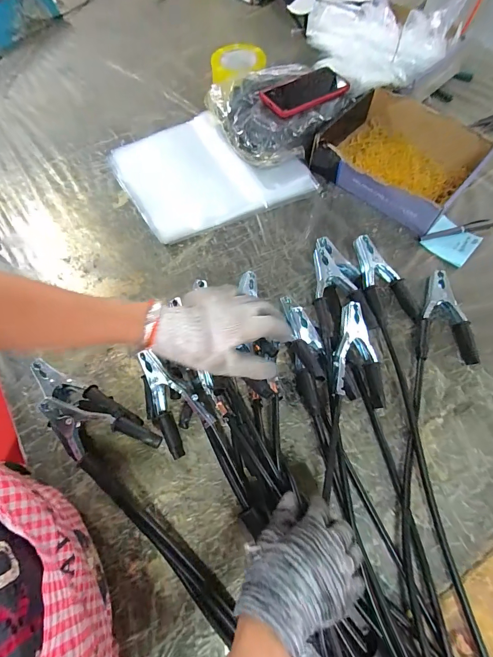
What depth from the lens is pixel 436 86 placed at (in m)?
0.69

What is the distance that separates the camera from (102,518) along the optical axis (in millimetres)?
423

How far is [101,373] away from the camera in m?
0.50

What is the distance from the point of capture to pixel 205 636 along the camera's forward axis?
1.247 feet

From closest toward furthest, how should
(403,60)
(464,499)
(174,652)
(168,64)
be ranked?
(174,652) < (464,499) < (403,60) < (168,64)

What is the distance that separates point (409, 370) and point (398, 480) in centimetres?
15.1

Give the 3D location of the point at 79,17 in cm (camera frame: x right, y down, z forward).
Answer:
(-45.7, -84.7, 88.4)

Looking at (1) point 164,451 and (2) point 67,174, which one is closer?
(1) point 164,451

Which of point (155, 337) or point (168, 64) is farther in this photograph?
point (168, 64)

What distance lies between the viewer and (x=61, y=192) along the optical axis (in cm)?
63.8

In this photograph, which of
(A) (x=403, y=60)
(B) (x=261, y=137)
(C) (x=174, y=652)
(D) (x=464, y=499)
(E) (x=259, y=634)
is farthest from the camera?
(A) (x=403, y=60)

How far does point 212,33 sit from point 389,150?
0.59 m

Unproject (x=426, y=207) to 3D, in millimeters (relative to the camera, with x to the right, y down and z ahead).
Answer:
(287, -194, 546)

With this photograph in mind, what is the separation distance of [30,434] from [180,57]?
34.75 inches

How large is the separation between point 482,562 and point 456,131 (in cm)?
66.1

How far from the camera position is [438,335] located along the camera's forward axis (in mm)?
509

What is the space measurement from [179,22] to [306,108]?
0.59 metres

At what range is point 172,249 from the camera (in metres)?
0.58

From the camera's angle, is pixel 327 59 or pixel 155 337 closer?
pixel 155 337

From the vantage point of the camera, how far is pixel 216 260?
572 mm

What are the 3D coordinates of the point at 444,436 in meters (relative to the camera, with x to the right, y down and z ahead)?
(0.263, 0.144, 0.462)

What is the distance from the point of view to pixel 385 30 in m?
0.67

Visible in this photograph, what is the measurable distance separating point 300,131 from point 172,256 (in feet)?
1.06
